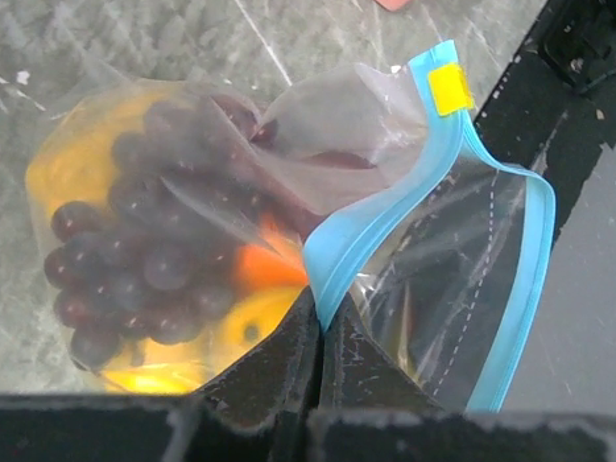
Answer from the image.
- For this image, determine the depth of pixel (x=505, y=74). Answer in centimetres. Digits only.
= 44.9
- What's nearer the camera in this picture, pixel (x=453, y=28) or pixel (x=182, y=321)?
= pixel (x=182, y=321)
- Give me the range from the camera to pixel (x=396, y=388). Answer in centimetres. Digits only.
= 8.2
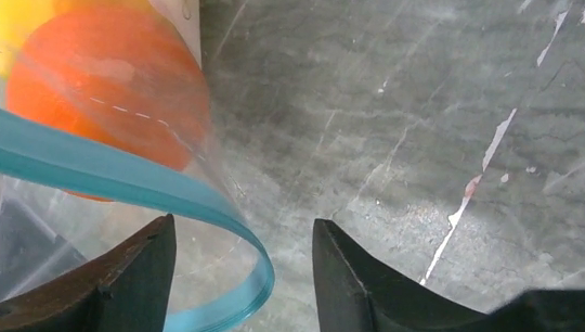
- For this image, determine the depth of pixel (x=445, y=104). Answer in centimetres. Digits only.
= 18.6
- What's nearer the camera in this picture, pixel (x=311, y=328) or pixel (x=414, y=36)?
= pixel (x=414, y=36)
- Give me the range from the camera to pixel (x=268, y=27). Answer in centimetres. Digits only.
= 22.5
